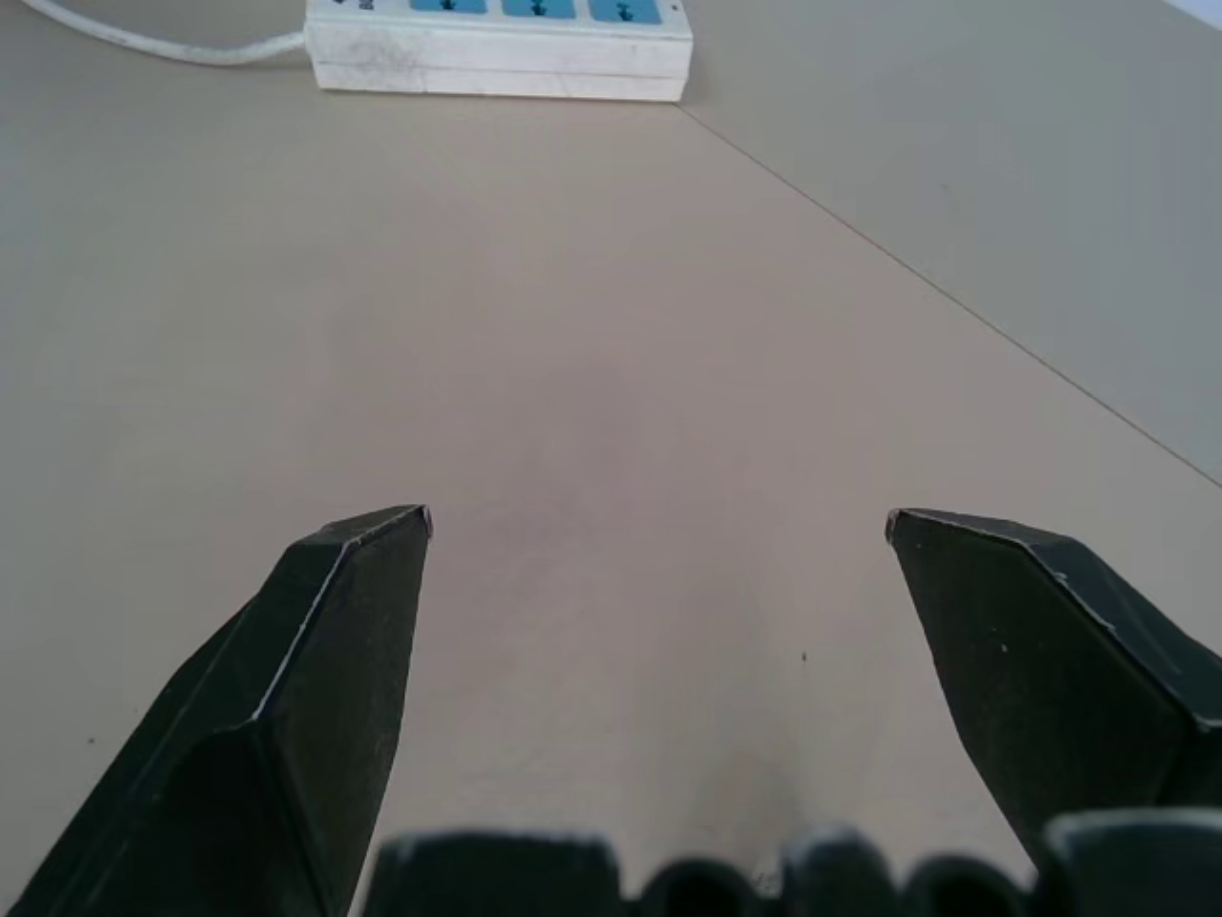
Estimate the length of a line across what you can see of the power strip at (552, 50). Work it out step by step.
Actual size ≈ 17.8 cm
Edge pixels: (310, 50), (690, 50)
Size in pixels = 690 − 310 = 380 px
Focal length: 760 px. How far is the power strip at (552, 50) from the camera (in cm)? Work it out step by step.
Depth = focal length × actual size ÷ size in pixels = 760 × 17.8 ÷ 380 = 35.6 cm
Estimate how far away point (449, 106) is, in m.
0.369
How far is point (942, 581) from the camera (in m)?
0.091
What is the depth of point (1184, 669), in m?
0.060
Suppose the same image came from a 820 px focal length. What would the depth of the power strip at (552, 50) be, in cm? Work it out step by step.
Depth = focal length × actual size ÷ size in pixels = 820 × 17.8 ÷ 380 = 38.4 cm
